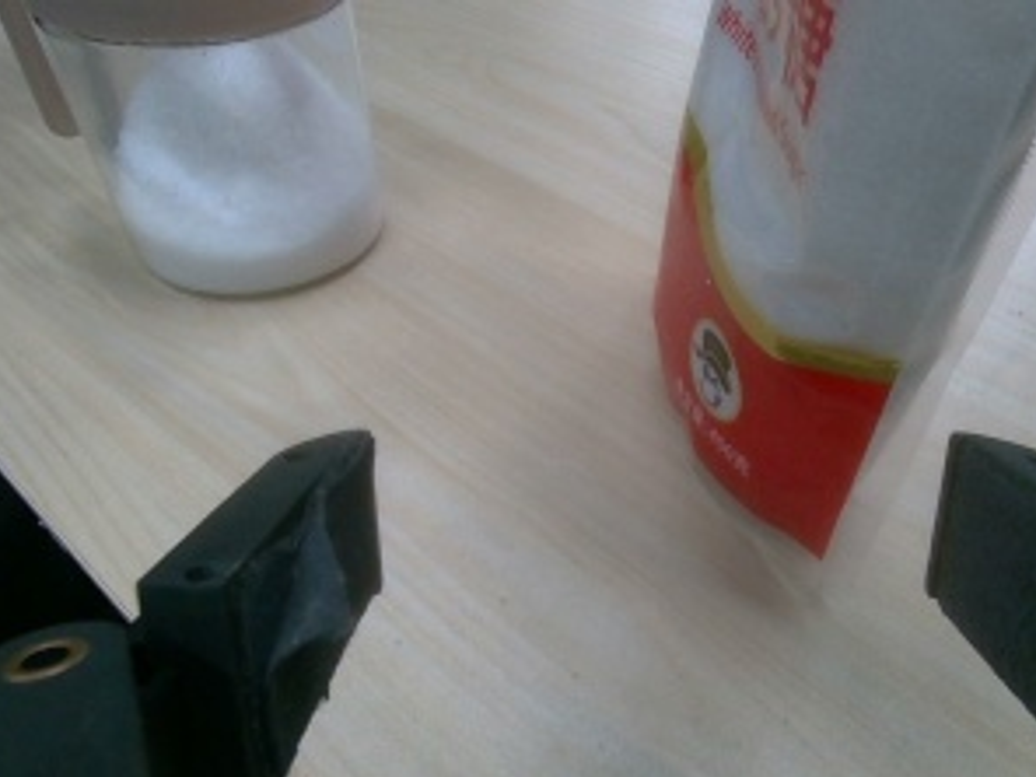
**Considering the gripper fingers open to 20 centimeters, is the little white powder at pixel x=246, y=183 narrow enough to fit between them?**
Yes.

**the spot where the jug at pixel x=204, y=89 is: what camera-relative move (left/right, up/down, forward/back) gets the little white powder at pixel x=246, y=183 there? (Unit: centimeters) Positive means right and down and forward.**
-0.1, -1.7, -2.1

